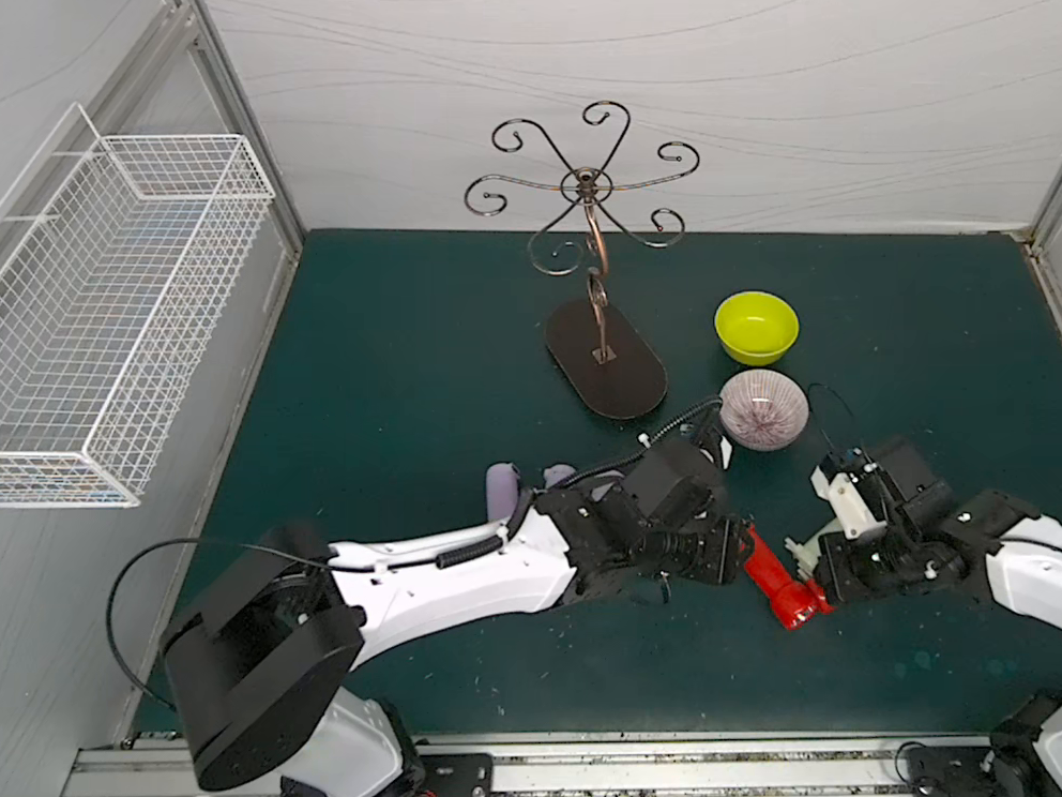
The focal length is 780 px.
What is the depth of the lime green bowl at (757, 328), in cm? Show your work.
Endpoints: (716, 328), (798, 328)
True size ≈ 11.4 cm
Size in the image = 798 - 716 = 82 px
Distance from the camera = focal length · true size / size in the image = 780 · 11.4 / 82 = 108.4 cm
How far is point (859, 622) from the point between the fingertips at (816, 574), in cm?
7.0
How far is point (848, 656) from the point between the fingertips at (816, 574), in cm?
9.2
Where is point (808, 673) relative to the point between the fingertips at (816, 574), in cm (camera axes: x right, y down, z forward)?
-1.4, 9.4, -3.0
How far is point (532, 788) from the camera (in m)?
0.761
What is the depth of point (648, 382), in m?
1.053
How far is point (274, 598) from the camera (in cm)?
45.2
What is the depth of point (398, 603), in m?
0.474
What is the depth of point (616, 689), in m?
0.817
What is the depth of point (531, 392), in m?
1.050
